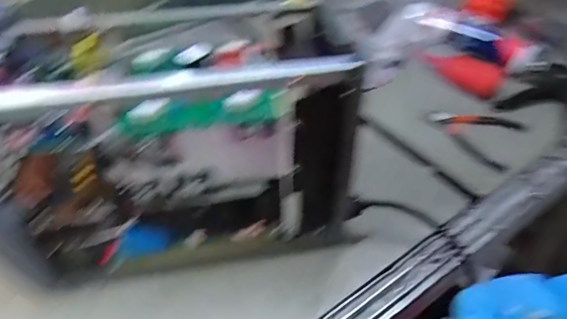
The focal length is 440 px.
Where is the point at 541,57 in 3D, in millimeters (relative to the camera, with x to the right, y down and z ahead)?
(436, -172, 744)

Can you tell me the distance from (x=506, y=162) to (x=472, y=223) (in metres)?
0.14

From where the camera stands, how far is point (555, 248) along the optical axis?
49.88 inches

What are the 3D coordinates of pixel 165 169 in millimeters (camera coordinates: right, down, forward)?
(-108, 9, 403)

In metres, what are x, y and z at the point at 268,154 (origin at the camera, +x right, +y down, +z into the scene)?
(-0.014, -0.005, 0.411)

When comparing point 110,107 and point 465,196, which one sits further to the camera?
point 465,196

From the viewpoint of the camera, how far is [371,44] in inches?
32.13

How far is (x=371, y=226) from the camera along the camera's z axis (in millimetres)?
506

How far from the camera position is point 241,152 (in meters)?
0.41

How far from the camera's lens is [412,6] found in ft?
2.83

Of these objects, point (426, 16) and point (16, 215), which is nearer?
point (16, 215)

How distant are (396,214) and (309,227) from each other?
3.96 inches

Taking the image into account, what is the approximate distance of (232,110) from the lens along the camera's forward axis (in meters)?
0.37

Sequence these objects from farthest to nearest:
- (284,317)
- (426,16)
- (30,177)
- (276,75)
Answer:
(426,16) → (284,317) → (30,177) → (276,75)

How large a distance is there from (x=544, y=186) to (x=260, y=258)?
40.2cm

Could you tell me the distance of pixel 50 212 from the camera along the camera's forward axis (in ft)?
1.38

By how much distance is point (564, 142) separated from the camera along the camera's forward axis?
2.168ft

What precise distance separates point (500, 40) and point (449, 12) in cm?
10.4

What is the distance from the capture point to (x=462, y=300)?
1.225 feet

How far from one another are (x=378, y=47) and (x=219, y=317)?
0.57 meters

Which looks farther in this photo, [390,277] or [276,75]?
[390,277]

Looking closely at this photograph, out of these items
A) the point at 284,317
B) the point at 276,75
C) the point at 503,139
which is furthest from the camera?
the point at 503,139

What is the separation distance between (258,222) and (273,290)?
0.07 meters
